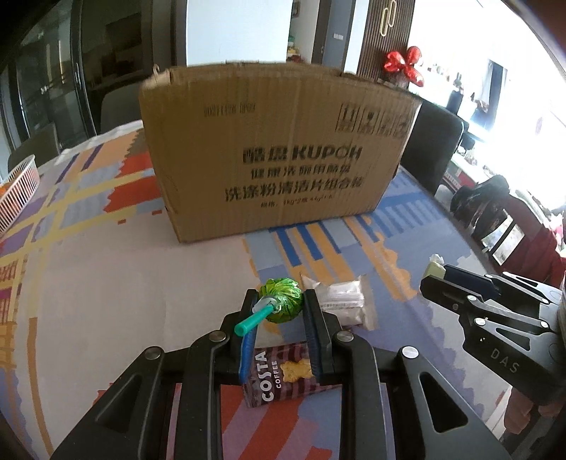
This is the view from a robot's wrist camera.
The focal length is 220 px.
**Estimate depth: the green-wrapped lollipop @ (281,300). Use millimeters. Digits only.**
108

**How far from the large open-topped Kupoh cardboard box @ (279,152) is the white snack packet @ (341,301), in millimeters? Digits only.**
121

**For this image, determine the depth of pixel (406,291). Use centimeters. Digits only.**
19.3

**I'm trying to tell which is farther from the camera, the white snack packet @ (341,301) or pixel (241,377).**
white snack packet @ (341,301)

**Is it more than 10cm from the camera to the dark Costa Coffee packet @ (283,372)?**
Yes.

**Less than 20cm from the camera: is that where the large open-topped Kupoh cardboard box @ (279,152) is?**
Yes.

